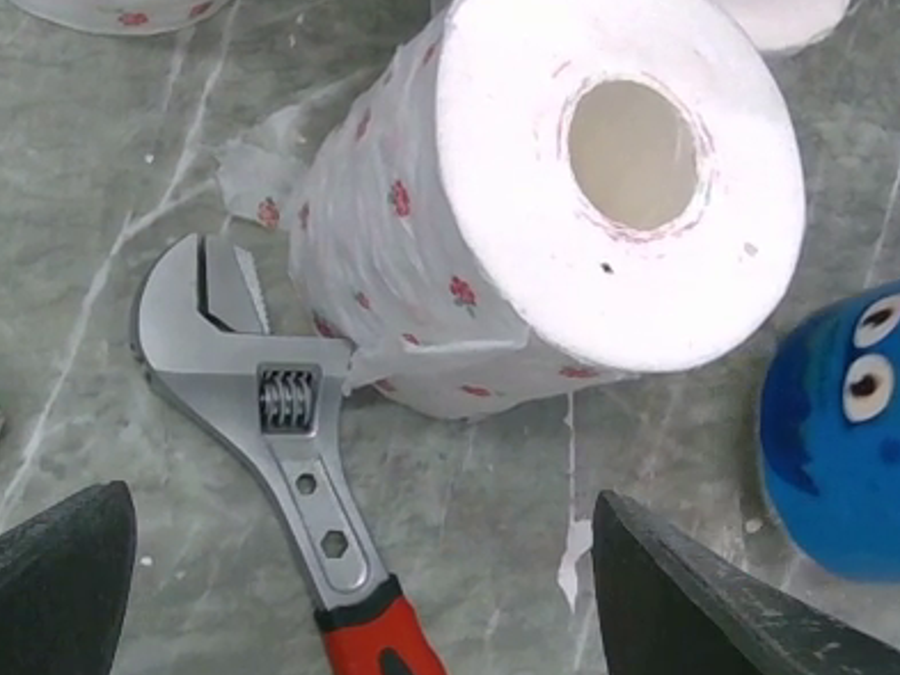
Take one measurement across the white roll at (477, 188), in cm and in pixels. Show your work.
Physical size ≈ 14.8 cm
Edge pixels: (291, 231), (787, 119)
Size in the image = √((787 - 291)² + (231 - 119)²) = 508 px
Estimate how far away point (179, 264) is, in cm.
30.0
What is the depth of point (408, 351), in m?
0.274
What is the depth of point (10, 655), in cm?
10.1
